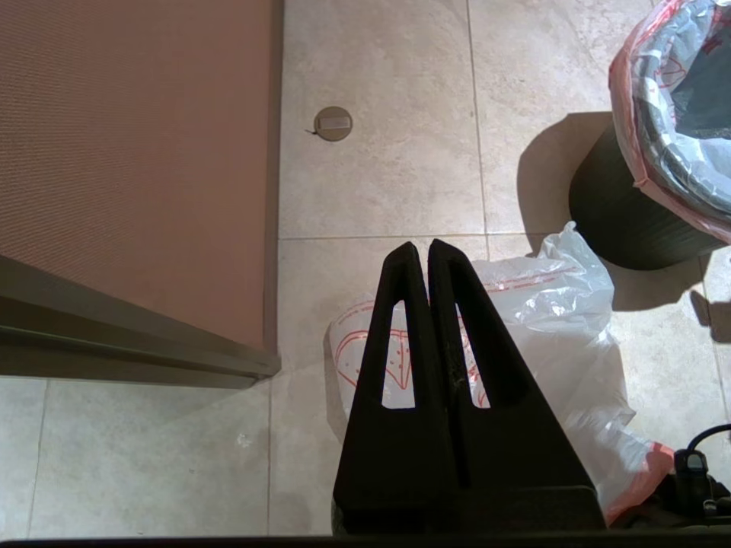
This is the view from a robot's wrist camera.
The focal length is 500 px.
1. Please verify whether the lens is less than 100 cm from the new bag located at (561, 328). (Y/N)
Y.
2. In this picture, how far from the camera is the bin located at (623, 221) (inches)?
23.4 in from the camera.
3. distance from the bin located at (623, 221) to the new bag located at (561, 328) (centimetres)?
15.5 cm
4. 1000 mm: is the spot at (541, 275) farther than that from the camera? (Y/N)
N.
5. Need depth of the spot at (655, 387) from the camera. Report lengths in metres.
That's 0.650 m.
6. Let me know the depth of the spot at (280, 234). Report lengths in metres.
Somewhere near 0.722 m.
